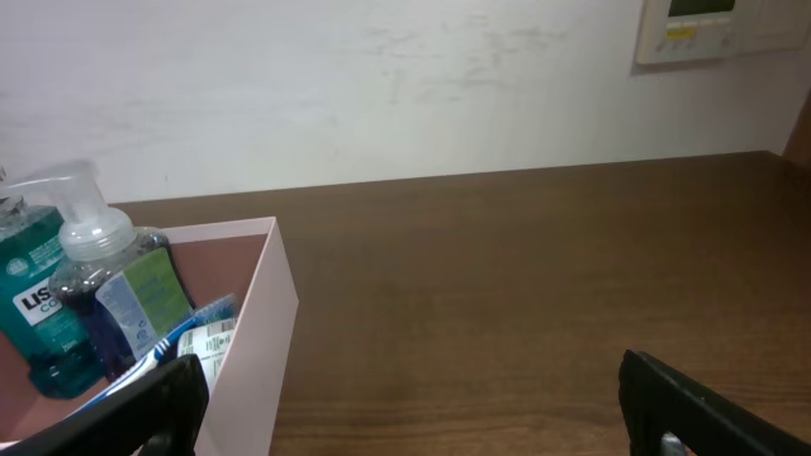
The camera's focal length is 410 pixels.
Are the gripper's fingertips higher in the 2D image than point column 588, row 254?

No.

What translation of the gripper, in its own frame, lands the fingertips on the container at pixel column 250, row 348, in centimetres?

It's 9.2 centimetres to the left, 9.8 centimetres down and 12.2 centimetres forward in the gripper's frame.

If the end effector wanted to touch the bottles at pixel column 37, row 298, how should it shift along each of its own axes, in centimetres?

In the end effector's frame, the offset from the fingertips to the bottles at pixel column 37, row 298 is 24.6 centimetres to the left, 8.6 centimetres down and 15.5 centimetres forward.

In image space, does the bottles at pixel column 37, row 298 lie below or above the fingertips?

In the frame, the bottles at pixel column 37, row 298 is above the fingertips.

